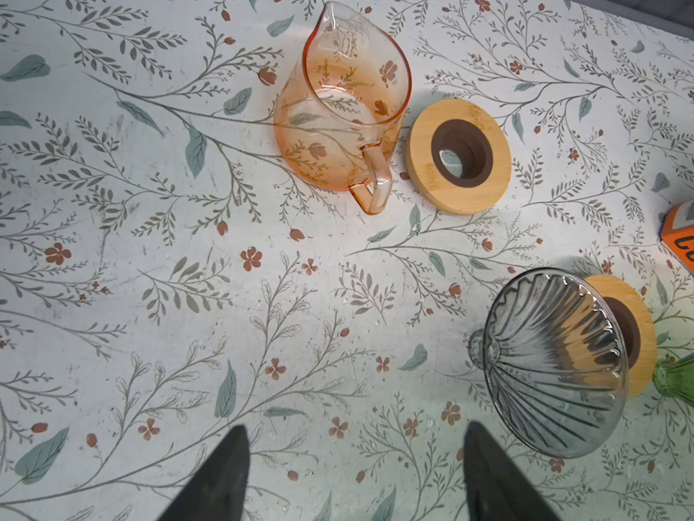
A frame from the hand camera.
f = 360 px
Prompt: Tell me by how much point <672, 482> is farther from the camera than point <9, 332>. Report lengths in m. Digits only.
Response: 0.10

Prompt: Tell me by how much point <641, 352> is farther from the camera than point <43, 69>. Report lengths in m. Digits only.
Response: 0.05

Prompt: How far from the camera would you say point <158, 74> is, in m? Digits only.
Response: 0.29

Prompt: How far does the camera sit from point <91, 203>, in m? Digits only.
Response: 0.26

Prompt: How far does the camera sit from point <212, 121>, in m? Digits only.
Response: 0.29

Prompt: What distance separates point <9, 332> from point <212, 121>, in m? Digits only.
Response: 0.19

